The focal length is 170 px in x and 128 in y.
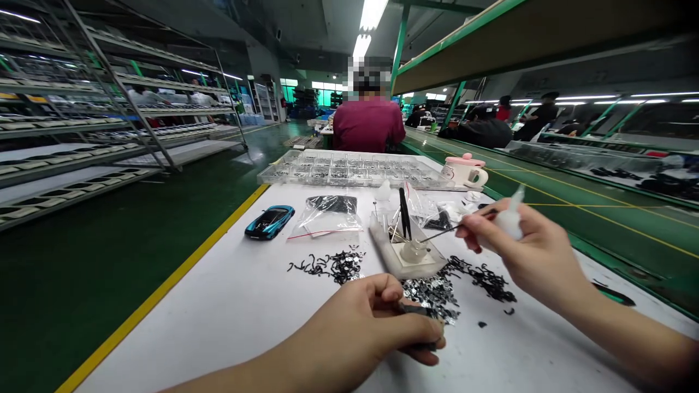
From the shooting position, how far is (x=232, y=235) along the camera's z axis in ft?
0.880

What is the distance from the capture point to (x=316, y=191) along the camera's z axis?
0.434m

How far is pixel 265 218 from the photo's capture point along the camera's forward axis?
284mm

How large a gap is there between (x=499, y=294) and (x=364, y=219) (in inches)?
8.94

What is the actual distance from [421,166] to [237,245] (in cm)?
61.0

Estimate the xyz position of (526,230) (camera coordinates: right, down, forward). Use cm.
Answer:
(15.0, 4.0, 15.2)

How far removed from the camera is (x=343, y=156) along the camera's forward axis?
0.676m

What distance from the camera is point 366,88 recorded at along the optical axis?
1247 millimetres

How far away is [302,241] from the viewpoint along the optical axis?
0.883 feet

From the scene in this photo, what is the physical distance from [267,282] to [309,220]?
0.444 ft

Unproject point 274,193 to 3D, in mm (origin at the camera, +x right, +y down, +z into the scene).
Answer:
(-195, -9, 414)

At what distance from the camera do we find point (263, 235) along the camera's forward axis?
0.257 meters

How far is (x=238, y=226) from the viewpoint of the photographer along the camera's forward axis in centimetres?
29.0

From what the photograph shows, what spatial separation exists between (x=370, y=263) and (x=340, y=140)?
105.7 cm

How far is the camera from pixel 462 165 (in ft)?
1.628

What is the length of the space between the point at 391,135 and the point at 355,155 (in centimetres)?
65.5

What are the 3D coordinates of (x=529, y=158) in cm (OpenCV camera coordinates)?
(108.4, -31.5, 108.4)
